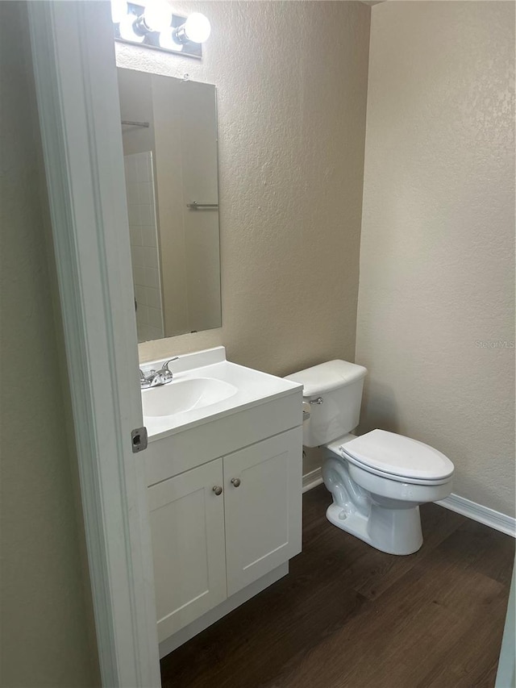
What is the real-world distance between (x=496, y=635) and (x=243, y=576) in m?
0.89

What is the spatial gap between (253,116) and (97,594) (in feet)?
5.75

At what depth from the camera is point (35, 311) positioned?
1.04 meters

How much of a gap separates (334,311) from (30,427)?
180 centimetres

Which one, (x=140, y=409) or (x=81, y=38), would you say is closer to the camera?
(x=81, y=38)

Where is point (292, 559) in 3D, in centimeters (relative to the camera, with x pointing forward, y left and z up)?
(216, -14, -91)

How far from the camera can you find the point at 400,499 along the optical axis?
2.04 meters

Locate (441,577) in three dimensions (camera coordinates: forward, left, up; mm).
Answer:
(2051, -734, -935)

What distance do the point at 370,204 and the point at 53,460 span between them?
2024mm

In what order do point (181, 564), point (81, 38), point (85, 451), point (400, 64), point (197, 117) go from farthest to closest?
point (400, 64)
point (197, 117)
point (181, 564)
point (85, 451)
point (81, 38)

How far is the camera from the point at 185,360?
6.57 ft

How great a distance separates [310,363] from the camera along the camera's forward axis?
2559 mm

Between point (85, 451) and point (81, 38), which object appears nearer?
point (81, 38)

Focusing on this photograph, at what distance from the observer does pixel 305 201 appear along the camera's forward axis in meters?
2.32

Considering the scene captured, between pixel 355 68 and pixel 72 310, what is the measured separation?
2.04 meters

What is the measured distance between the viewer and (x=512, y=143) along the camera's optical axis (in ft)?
6.68

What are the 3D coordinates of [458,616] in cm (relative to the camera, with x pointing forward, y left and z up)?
(185, -72, -98)

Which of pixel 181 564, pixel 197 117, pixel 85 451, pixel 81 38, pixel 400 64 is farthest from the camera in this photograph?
pixel 400 64

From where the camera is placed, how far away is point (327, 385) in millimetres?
2238

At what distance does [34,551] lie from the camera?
3.69 feet

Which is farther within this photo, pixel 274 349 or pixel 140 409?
pixel 274 349

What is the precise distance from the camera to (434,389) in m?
2.48

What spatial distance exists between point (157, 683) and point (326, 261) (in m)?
1.83
